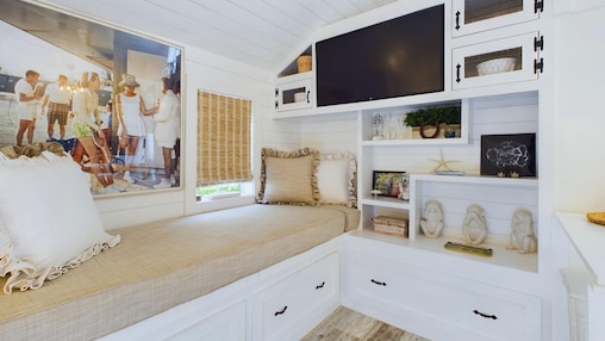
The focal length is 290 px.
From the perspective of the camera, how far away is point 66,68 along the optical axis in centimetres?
146

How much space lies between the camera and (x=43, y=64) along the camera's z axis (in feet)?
4.51

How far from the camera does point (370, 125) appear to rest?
2.57 m

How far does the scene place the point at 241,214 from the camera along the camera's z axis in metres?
2.18

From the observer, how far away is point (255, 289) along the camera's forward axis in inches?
60.1

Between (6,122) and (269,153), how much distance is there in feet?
6.13

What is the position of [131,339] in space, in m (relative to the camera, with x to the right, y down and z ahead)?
(-0.63, 0.61, 1.01)

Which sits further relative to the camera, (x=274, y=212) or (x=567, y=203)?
(x=274, y=212)

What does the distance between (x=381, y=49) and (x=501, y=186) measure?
128 centimetres

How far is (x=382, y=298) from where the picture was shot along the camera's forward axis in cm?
215

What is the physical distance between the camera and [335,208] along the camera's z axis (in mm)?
2462

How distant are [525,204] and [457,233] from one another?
1.51 feet

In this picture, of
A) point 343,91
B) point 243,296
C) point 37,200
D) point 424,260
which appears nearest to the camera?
point 37,200

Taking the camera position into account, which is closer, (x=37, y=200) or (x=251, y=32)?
(x=37, y=200)

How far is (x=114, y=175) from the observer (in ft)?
5.54

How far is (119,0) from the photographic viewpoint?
5.12 ft

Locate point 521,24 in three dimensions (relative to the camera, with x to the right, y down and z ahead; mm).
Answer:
(1205, -818, 1736)

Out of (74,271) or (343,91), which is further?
(343,91)

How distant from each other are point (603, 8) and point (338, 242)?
1.94 metres

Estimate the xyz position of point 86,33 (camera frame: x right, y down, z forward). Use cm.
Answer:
(-126, -79, 154)

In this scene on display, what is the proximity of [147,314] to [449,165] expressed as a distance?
223cm

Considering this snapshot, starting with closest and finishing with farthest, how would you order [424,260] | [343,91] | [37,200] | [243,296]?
[37,200]
[243,296]
[424,260]
[343,91]

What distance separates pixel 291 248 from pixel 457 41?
5.42ft
